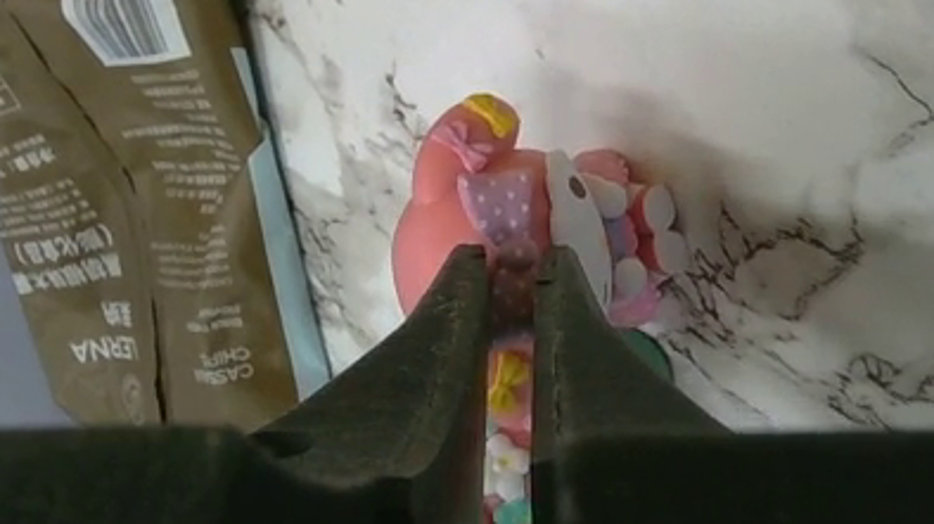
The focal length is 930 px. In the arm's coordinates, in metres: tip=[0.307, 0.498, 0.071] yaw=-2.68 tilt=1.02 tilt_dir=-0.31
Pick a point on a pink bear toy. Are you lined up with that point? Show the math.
Pink bear toy: pixel (437, 221)
Going straight down, the gripper lands at: (724, 206)
Offset right in the image ≈ -0.019 m
Offset up in the image ≈ 0.004 m
Image right, in the arm's axes = (cos(yaw), sin(yaw)) = (cos(-2.68), sin(-2.68)) = (-0.895, -0.445)
Image up, in the arm's axes = (-sin(yaw), cos(yaw)) = (0.445, -0.895)
Move = offset right · image right + offset up · image up = -0.019 · (-0.895, -0.445) + 0.004 · (0.445, -0.895) = (0.019, 0.005) m
Target = tip + move = (0.307, 0.498) + (0.019, 0.005) = (0.326, 0.503) m
Distance to move = √(0.019² + 0.005²) = 0.01965 m
Lined up (within 0.02 m)? 0.01965 < 0.02, so yes
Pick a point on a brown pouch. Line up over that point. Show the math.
Brown pouch: pixel (79, 190)
Going straight down, the gripper lands at: (724, 206)
Offset right in the image ≈ -0.293 m
Offset up in the image ≈ -0.051 m
Image right, in the arm's axes = (cos(yaw), sin(yaw)) = (cos(-2.68), sin(-2.68)) = (-0.895, -0.445)
Image up, in the arm's axes = (-sin(yaw), cos(yaw)) = (0.445, -0.895)
Move = offset right · image right + offset up · image up = -0.293 · (-0.895, -0.445) + (-0.051) · (0.445, -0.895) = (0.240, 0.176) m
Target = tip + move = (0.307, 0.498) + (0.240, 0.176) = (0.547, 0.674) m
Distance to move = √(0.240² + 0.176²) = 0.298 m
Lined up to begin with (within 0.02 m)? 0.298 ≥ 0.02, so no
